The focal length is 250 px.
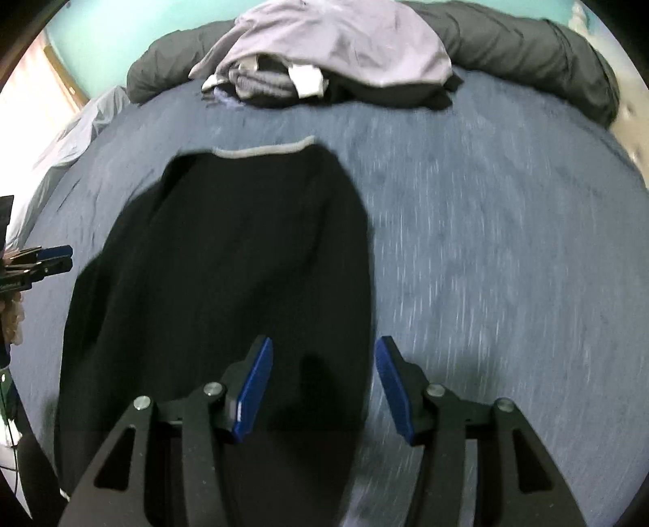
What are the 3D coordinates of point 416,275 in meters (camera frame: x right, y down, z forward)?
(0.081, -0.001, 0.213)

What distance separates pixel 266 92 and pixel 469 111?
0.386m

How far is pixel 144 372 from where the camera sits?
0.184 m

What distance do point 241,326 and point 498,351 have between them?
0.721 ft

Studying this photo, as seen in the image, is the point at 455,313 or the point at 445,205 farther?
the point at 445,205

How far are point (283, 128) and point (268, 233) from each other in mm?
230

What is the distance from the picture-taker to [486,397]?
15.6 cm

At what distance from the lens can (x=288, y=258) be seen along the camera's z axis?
213 millimetres

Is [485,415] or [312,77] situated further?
[312,77]

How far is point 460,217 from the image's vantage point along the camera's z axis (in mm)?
232

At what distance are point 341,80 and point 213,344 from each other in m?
0.447

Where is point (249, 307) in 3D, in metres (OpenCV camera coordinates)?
(-0.063, 0.025, 0.199)

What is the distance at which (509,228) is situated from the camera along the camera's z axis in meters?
0.217

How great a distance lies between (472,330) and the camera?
0.600 feet

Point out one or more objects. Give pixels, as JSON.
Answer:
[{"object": "dark rolled blanket", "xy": [527, 45]}]

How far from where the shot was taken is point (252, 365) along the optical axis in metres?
0.094

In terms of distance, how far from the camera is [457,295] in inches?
7.82

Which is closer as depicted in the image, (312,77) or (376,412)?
(376,412)
